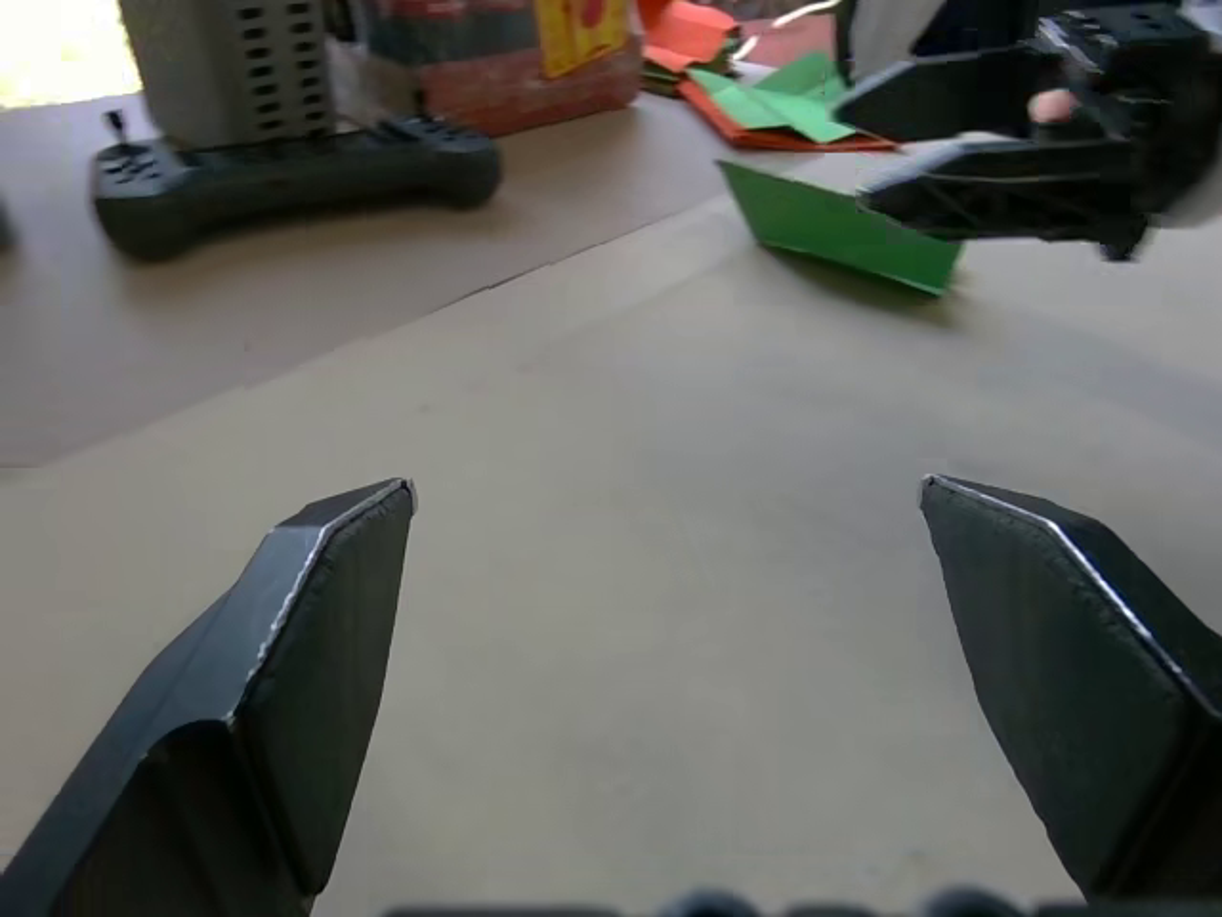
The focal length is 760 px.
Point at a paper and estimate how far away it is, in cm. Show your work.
Location: (791, 214)
Edge pixels: (736, 199), (954, 263)
Size in pixels = √((954 − 736)² + (263 − 199)²) = 227 px
Actual size ≈ 11.1 cm
Distance = focal length × actual size / size in pixels = 760 × 11.1 / 227 = 37.2 cm
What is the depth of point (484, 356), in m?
0.298
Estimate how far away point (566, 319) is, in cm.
32.5
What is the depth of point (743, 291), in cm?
35.6
